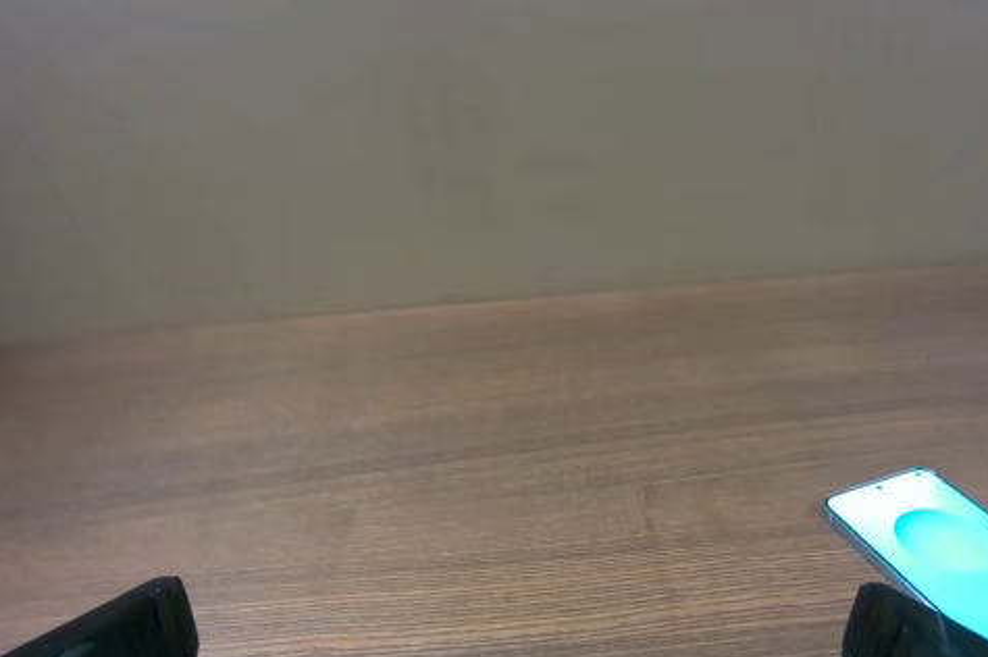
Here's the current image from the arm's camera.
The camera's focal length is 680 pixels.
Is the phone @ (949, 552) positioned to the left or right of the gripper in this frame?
right

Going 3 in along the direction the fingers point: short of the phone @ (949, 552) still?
yes

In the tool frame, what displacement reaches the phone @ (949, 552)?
7.6 in right, 5.3 in down and 6.7 in forward

